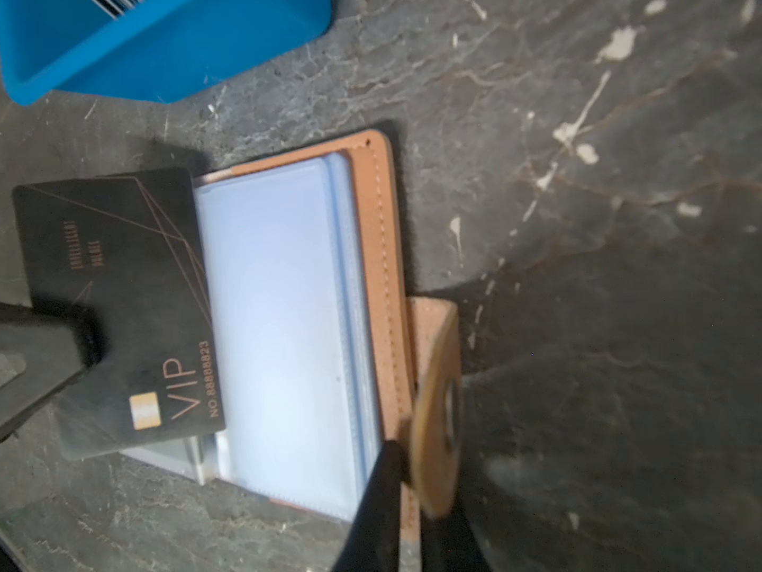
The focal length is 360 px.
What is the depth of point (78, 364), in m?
0.11
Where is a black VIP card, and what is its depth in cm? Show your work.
Location: (109, 233)
Edges: (100, 177), (141, 444)
Size in the image = sqrt((141 - 100)**2 + (444 - 177)**2) = 270 px
Physical size ~ 8.6 cm
Depth = focal length * physical size / size in the image = 360 * 8.6 / 270 = 11.5 cm
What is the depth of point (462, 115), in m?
0.09
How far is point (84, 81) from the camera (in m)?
0.10
